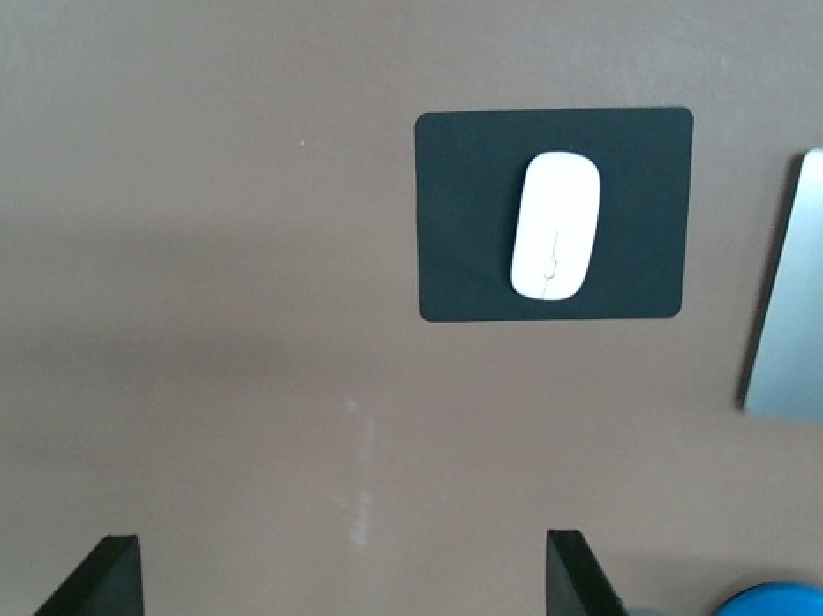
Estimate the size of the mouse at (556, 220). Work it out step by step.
Actual size ≈ 11.3 cm
Opposite edges: (545, 301), (567, 152)
Size in pixels = √((567 − 545)² + (301 − 152)²) = 151 px
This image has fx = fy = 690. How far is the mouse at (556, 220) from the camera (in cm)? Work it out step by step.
Distance = focal length × actual size / size in pixels = 690 × 11.3 / 151 = 51.6 cm
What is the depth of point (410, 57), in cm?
50.6
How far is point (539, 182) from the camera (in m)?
0.506
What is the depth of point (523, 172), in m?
0.522
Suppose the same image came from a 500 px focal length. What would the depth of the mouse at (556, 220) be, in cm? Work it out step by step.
Distance = focal length × actual size / size in pixels = 500 × 11.3 / 151 = 37.4 cm
